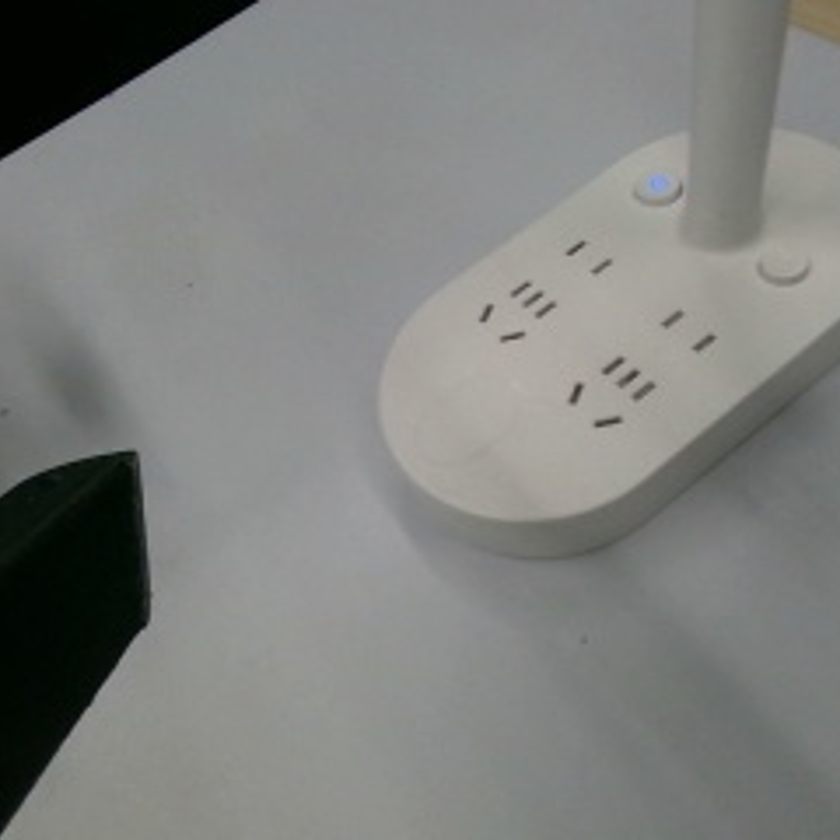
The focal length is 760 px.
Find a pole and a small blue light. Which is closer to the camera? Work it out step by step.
Pole: at (736, 106), depth ≈ 19.6 cm
Small blue light: at (656, 187), depth ≈ 25.7 cm
Comparison: 19.6 < 25.7
Closer to the camera: pole
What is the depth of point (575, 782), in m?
0.199
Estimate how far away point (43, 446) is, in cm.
31.1
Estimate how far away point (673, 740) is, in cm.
19.8
